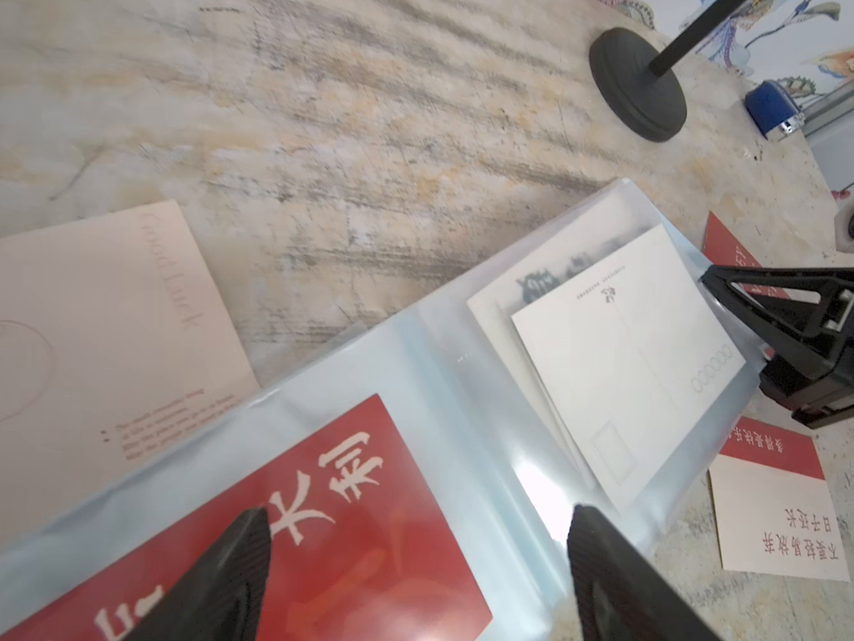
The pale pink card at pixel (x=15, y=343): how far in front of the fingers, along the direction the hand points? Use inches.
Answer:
2.2
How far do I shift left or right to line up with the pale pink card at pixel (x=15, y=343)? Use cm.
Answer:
13.3 to the left
